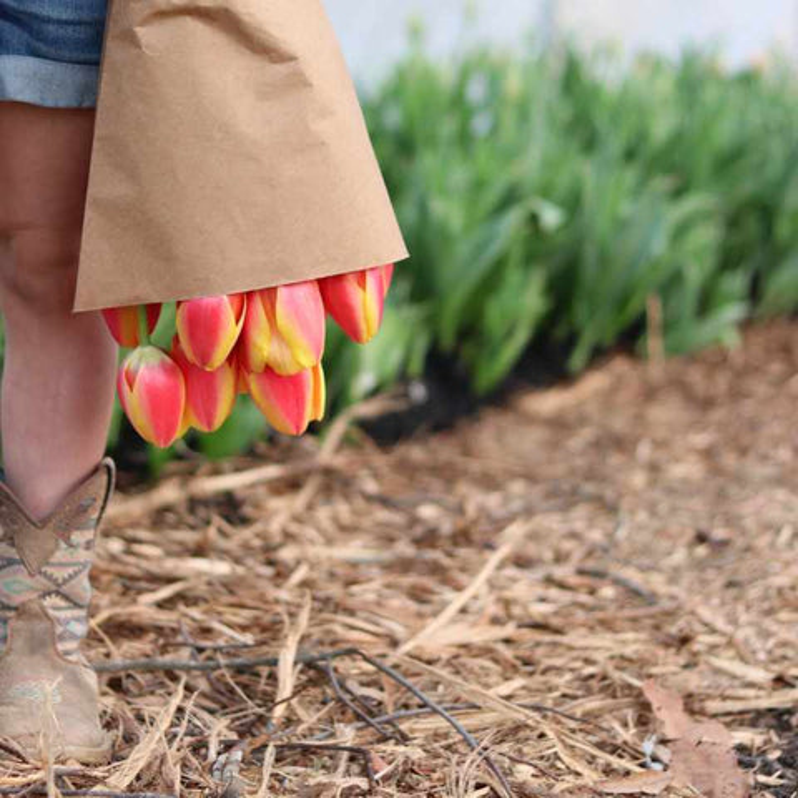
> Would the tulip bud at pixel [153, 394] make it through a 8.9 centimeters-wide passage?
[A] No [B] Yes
B
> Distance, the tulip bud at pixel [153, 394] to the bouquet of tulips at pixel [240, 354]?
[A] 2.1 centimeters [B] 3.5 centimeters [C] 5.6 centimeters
C
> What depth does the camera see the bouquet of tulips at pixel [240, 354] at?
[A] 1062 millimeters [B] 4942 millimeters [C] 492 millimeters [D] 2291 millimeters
A
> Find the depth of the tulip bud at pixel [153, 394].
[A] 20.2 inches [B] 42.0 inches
B
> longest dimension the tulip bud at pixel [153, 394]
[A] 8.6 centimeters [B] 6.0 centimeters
B
